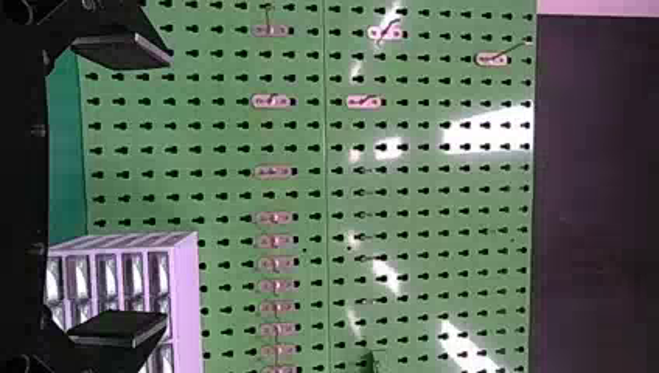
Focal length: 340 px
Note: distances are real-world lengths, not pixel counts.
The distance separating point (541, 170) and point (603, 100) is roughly 388 millimeters.
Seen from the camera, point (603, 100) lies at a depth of 1433 millimeters.
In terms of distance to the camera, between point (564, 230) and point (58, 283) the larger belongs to point (564, 230).
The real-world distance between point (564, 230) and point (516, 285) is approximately 948 millimeters.
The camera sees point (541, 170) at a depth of 1475 millimeters.
